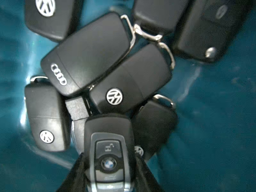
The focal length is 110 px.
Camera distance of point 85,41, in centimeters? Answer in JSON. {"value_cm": 6.8}
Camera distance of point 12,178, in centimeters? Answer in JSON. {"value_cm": 7.7}
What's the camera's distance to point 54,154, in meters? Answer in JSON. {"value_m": 0.106}
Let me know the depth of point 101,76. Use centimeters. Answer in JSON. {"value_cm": 7.5}
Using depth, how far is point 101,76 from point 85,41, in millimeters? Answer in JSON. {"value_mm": 24}
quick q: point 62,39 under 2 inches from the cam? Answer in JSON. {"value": false}
